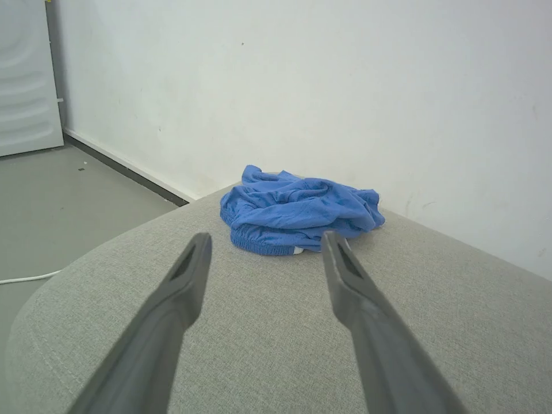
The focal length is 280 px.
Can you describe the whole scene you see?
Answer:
A crumpled blue fabric item lies on a grey, textured surface with a curved edge, next to a plain white wall. Your two gripper fingers reach in from the bottom of the view. To the left there is a grey floor with a white cable on it and part of a white panel-like object.
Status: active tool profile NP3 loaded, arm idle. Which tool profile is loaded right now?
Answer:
The loaded tool profile is NP3.
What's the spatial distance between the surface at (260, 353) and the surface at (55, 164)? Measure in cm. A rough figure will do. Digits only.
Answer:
151
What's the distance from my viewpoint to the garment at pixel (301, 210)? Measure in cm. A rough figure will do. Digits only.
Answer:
33
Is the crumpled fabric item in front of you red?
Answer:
No, it's blue.
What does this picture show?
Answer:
It shows your gripper's two fingers in front of a bunched-up blue piece of fabric on a grey surface beside a white wall.
